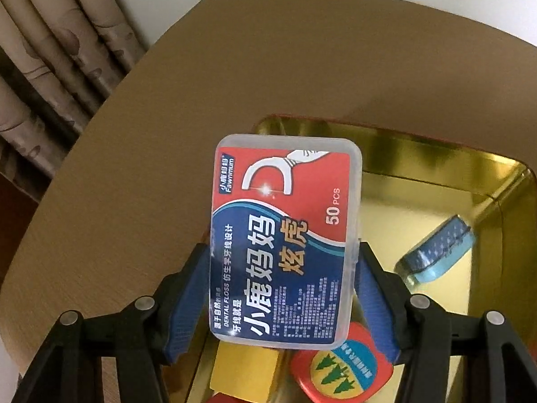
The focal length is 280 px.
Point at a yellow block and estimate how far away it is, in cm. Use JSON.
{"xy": [244, 375], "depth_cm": 11.2}
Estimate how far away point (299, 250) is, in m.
0.104
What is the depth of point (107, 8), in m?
0.468
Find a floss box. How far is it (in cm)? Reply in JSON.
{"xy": [285, 245], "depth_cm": 10.5}
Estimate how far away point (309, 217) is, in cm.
10.6
